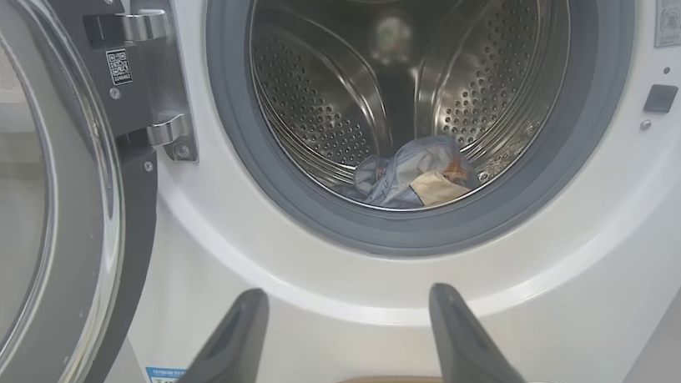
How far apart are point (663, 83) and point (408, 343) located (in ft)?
1.113

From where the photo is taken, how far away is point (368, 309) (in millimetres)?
435

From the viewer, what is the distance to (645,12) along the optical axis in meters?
0.311

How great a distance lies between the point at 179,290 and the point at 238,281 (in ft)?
0.227

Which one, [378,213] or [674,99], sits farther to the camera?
[378,213]

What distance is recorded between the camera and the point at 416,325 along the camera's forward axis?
0.427 meters

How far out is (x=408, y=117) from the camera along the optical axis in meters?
0.706

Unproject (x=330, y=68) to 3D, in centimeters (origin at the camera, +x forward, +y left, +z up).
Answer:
(70.2, 1.4, 19.6)

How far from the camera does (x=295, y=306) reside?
425 mm

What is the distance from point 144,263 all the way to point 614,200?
425mm

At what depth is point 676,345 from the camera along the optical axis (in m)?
0.692

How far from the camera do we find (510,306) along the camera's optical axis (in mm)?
409

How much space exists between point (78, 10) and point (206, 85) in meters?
0.107

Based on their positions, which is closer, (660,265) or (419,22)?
(660,265)

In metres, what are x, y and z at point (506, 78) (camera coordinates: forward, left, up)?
(0.667, -0.268, 0.178)

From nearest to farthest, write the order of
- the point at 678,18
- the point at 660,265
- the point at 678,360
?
the point at 678,18 < the point at 660,265 < the point at 678,360

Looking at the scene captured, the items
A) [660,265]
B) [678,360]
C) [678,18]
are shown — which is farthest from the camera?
[678,360]

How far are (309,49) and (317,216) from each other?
0.383m

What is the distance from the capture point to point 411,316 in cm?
43.2

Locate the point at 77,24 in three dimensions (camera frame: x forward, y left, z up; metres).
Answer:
(0.261, 0.156, 0.098)

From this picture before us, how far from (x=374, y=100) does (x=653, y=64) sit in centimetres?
43.1

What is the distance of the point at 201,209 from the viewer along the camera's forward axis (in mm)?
404

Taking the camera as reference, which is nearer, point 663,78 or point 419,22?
point 663,78
